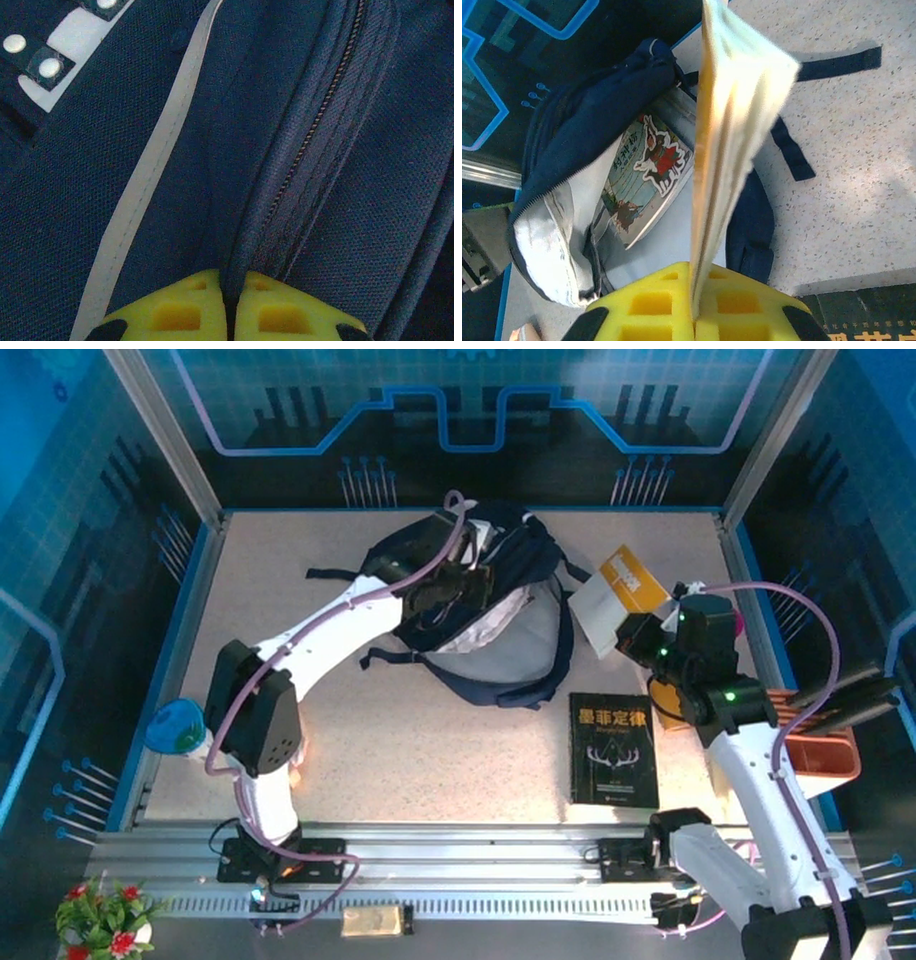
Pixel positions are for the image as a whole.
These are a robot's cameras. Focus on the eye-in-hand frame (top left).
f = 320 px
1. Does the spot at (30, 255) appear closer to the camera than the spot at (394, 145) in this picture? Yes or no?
No
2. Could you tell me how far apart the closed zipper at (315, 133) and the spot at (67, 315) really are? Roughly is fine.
4 inches
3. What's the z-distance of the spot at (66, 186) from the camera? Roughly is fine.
5 inches
